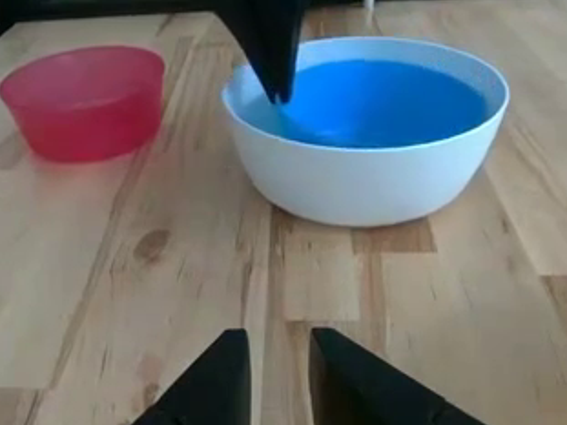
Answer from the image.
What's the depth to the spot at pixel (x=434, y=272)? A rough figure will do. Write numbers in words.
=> Thirty-one centimetres
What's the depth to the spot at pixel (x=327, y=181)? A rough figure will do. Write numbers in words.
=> Thirty-one centimetres
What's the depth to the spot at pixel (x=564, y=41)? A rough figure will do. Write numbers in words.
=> Fifty-eight centimetres
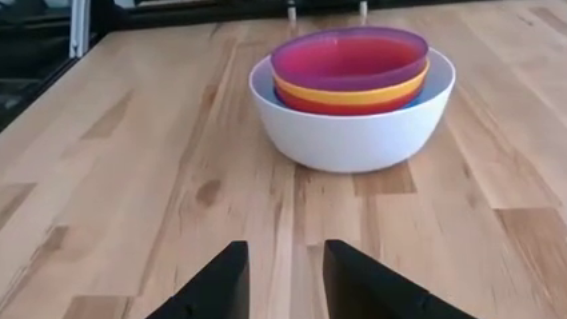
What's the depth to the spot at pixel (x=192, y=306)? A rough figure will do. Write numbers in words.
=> Seven centimetres
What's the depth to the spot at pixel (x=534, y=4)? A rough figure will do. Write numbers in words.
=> Sixty-seven centimetres
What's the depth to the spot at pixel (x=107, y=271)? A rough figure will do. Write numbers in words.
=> Twenty-seven centimetres
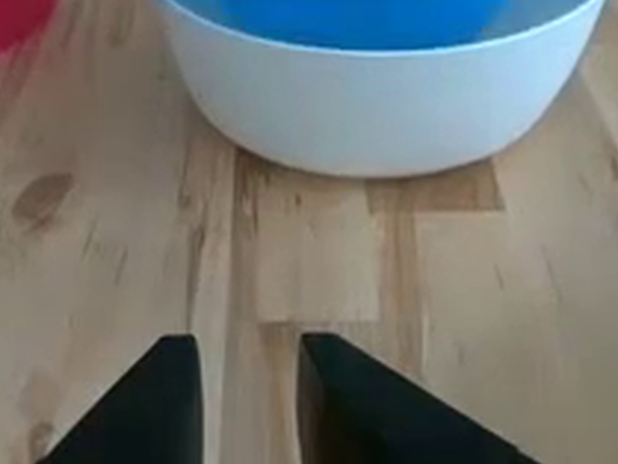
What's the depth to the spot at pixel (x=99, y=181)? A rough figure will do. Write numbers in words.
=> Thirty-four centimetres
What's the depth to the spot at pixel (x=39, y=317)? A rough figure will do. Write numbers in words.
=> Twenty-eight centimetres
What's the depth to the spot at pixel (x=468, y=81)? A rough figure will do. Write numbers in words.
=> Thirty-one centimetres
